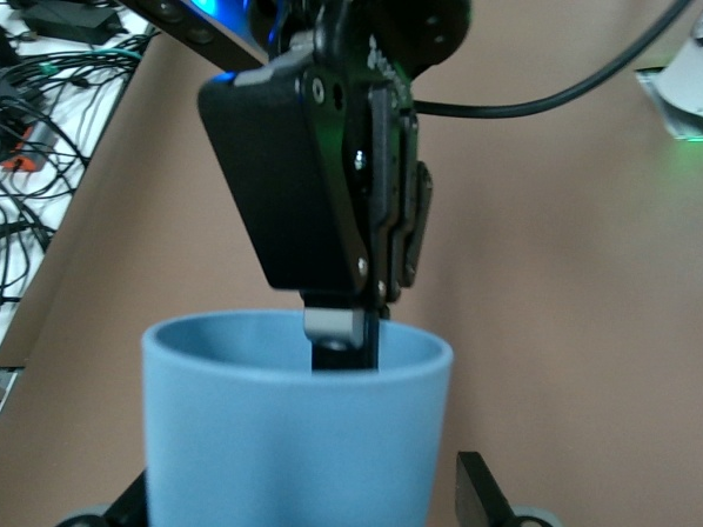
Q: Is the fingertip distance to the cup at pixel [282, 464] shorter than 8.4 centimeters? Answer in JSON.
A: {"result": true}
